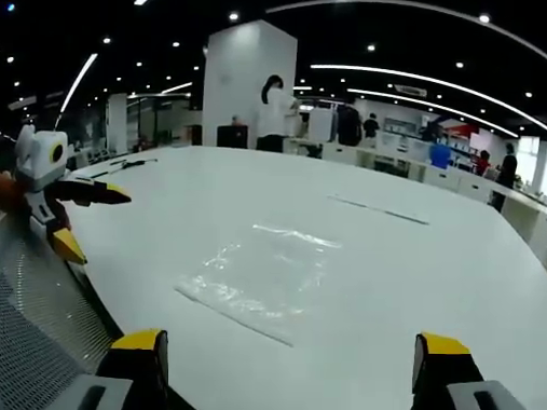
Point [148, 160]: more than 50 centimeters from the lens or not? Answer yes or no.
Yes.

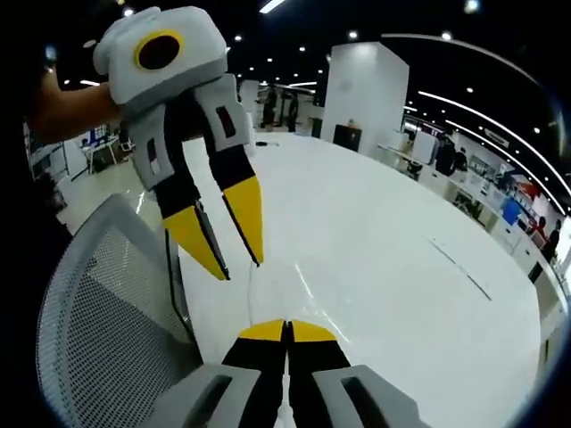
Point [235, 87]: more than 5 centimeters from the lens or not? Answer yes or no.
Yes.

